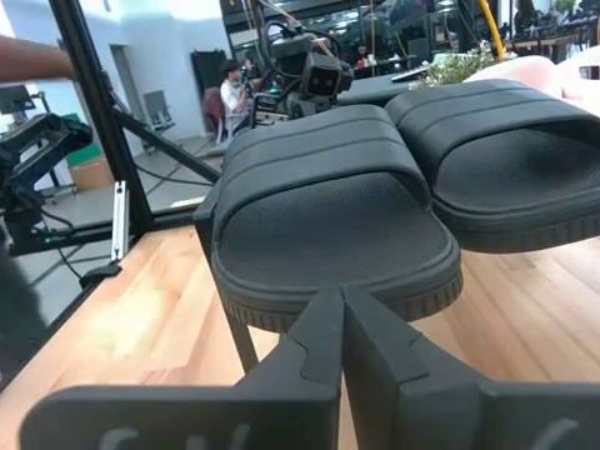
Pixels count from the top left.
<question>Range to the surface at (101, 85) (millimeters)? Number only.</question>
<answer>718</answer>
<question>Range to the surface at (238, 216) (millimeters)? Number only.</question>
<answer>190</answer>
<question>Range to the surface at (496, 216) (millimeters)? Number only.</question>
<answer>167</answer>
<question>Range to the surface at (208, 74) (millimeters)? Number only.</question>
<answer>5382</answer>
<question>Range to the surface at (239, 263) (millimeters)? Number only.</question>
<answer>172</answer>
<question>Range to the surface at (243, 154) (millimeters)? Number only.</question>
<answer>221</answer>
